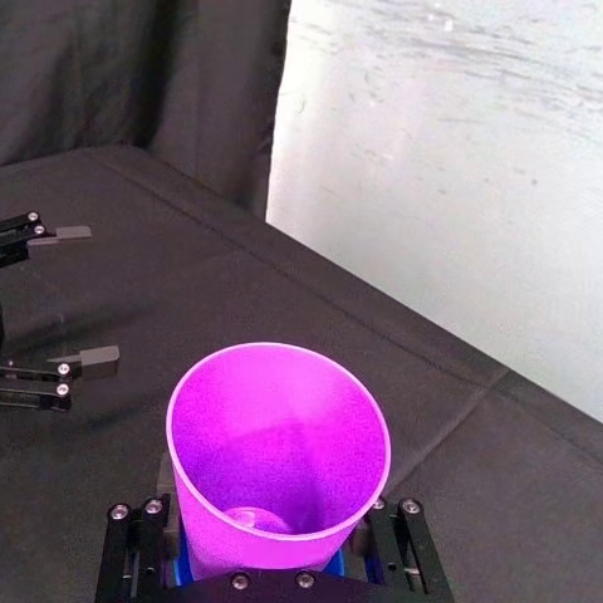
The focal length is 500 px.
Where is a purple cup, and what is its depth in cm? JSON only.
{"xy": [280, 445], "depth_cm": 17.2}
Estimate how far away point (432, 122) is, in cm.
64.0
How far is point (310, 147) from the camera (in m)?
0.823
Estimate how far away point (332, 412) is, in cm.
15.7
